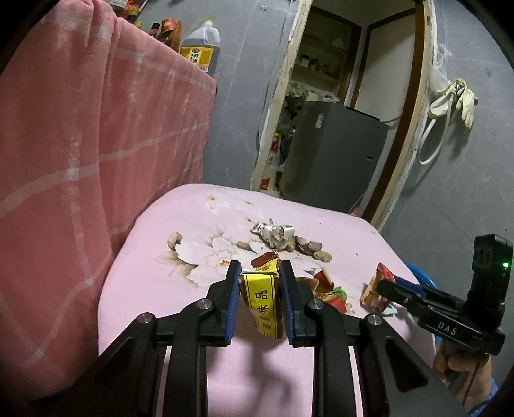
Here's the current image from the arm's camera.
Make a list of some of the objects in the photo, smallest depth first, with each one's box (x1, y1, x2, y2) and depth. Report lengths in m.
- crumpled silver wrapper: [251, 218, 295, 251], 0.256 m
- brown dried food piece: [312, 251, 332, 262], 0.264 m
- brown dried food piece: [295, 236, 323, 256], 0.272 m
- brown dried food piece: [285, 236, 296, 252], 0.273 m
- dark gray refrigerator: [279, 101, 388, 213], 1.104 m

